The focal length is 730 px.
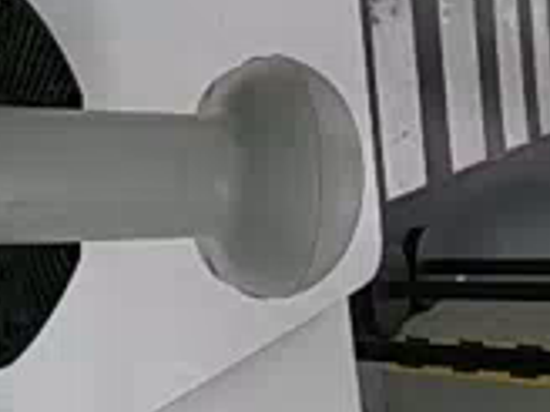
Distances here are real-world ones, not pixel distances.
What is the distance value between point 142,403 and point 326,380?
0.921 feet

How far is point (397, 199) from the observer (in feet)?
8.741

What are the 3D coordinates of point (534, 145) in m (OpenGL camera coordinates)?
(1.688, 0.393, -4.639)

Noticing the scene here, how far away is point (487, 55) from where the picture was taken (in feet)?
12.187

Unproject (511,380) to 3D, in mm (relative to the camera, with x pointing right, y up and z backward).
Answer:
(753, -554, -2310)

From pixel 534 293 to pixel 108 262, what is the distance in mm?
2024

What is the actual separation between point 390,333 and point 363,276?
193.9 cm

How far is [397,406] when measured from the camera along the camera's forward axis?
8.299 ft

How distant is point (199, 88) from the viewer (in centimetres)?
44.8

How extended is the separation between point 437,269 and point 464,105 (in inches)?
37.33

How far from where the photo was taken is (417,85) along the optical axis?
2863 mm

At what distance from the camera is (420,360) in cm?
159.3

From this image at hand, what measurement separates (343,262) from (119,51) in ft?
0.937

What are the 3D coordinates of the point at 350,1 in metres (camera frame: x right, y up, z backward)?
(0.065, 0.177, -0.619)

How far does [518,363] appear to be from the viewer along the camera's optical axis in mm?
1477

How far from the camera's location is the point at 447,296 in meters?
2.357

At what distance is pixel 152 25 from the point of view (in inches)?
16.28
